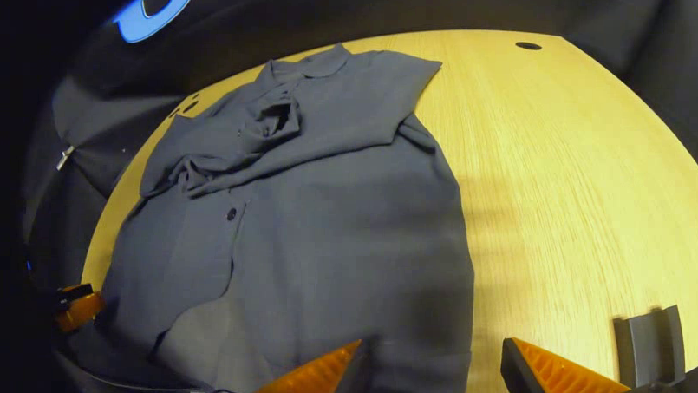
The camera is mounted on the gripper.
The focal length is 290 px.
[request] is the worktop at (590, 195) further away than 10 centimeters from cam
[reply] yes
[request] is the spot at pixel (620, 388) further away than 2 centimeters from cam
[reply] yes
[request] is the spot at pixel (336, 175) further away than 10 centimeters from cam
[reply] yes
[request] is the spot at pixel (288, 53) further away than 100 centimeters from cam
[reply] no
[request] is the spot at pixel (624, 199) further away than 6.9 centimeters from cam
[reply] yes
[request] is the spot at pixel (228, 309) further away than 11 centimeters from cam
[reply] yes
